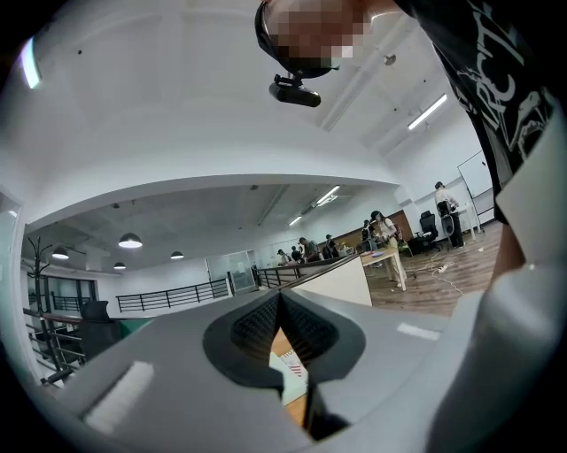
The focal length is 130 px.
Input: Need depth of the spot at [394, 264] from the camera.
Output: 2.23 meters
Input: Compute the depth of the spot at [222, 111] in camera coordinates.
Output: 1.53 meters
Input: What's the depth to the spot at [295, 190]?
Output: 4.72 meters
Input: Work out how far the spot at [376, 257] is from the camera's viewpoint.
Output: 2.09 meters
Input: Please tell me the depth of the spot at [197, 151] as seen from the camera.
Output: 1.19 meters
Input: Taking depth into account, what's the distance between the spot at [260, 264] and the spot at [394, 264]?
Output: 5.49 meters
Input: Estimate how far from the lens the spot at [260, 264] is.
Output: 6.39 meters
